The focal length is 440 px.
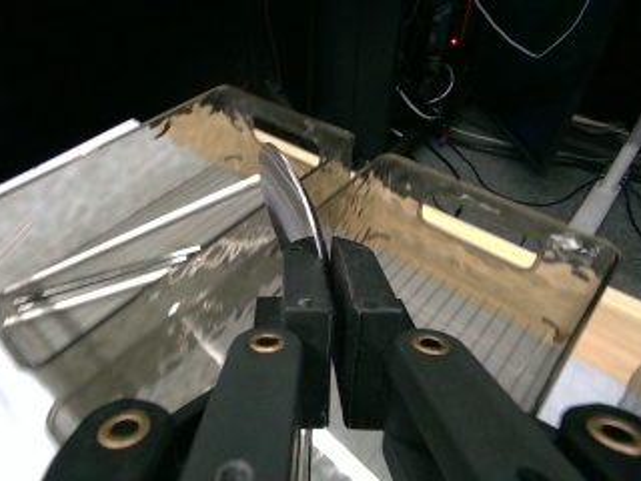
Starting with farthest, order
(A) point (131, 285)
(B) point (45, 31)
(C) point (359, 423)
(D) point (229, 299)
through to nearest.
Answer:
(B) point (45, 31)
(A) point (131, 285)
(D) point (229, 299)
(C) point (359, 423)

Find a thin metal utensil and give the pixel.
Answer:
(287,205)

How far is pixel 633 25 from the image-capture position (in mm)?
1496

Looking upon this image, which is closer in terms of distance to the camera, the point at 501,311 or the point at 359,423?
the point at 359,423

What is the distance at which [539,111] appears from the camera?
1.384 m

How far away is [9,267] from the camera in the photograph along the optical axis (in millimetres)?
311

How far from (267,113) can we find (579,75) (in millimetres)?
1134

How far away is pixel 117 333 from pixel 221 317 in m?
0.071

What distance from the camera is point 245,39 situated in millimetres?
1357

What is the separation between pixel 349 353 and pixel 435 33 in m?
1.608

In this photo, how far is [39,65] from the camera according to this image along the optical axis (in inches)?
28.29

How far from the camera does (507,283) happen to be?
1.003ft

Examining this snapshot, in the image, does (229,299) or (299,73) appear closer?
(229,299)

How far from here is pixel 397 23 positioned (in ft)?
3.863

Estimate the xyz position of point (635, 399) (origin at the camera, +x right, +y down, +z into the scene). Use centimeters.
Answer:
(15.8, 8.0, 23.3)

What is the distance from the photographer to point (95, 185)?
1.103ft

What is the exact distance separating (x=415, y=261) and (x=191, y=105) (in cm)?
23.5

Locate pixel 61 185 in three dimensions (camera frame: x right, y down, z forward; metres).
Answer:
(-0.197, -0.042, 0.313)
